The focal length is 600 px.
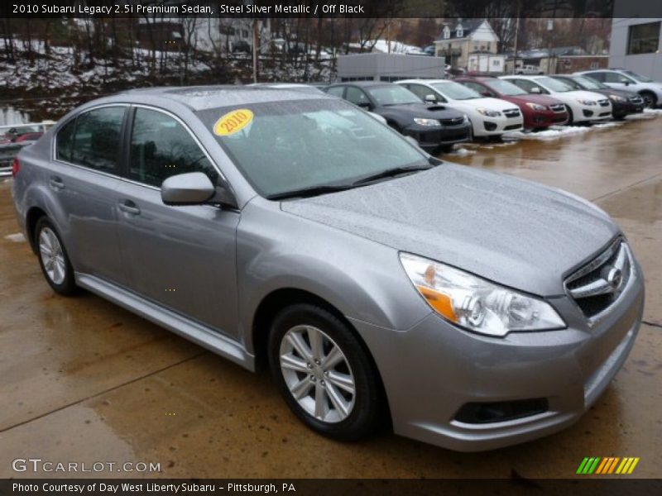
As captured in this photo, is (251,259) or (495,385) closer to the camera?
(495,385)

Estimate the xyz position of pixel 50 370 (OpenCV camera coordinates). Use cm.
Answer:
(-164, 72, 351)

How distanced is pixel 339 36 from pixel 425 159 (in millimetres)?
50514

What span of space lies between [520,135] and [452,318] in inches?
534

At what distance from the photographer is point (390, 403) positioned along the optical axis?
95.3 inches

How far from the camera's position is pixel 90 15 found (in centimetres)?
3972

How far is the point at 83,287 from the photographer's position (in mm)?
4223

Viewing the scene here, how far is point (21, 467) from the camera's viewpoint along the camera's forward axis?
8.72 ft

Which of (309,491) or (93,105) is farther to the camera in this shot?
(93,105)

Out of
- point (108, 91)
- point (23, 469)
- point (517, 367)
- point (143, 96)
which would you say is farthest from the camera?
point (108, 91)

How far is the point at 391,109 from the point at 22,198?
8.32 meters

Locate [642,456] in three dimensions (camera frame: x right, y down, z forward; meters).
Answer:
(1.33, 0.89, 2.56)

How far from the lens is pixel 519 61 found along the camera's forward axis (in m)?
73.3

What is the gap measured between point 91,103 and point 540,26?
85.7 m

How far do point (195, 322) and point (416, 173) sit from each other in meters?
1.52

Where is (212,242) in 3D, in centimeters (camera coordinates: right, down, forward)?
(-60, -3, 301)

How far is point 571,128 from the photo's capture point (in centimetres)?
1566

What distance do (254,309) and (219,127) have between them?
105cm

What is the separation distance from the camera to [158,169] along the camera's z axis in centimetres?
345

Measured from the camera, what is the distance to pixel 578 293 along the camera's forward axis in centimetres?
241

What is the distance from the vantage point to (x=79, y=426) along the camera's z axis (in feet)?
9.66

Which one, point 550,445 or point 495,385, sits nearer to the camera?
point 495,385

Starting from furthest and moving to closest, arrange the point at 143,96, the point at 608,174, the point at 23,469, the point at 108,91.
the point at 108,91 → the point at 608,174 → the point at 143,96 → the point at 23,469
